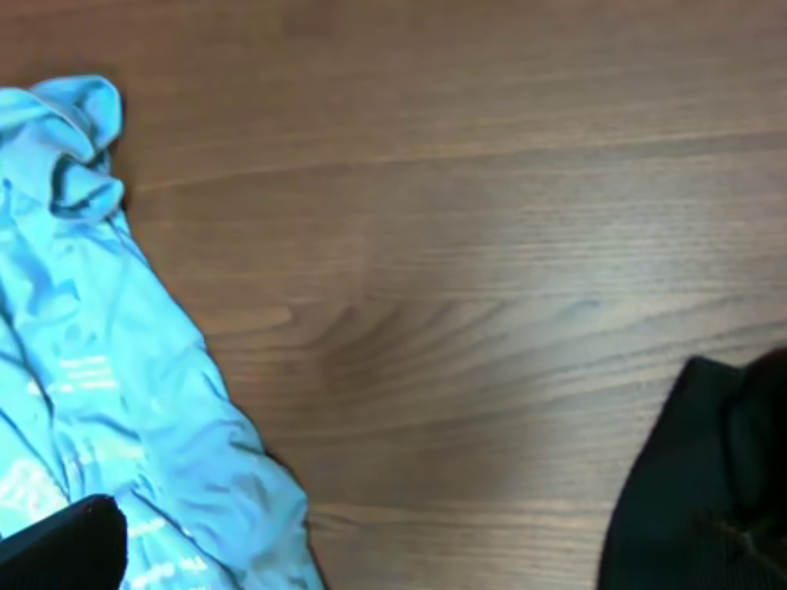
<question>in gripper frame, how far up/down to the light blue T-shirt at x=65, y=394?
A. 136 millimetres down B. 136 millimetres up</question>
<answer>A.</answer>
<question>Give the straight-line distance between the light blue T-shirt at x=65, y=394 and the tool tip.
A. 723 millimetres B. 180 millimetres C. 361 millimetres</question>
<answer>C.</answer>
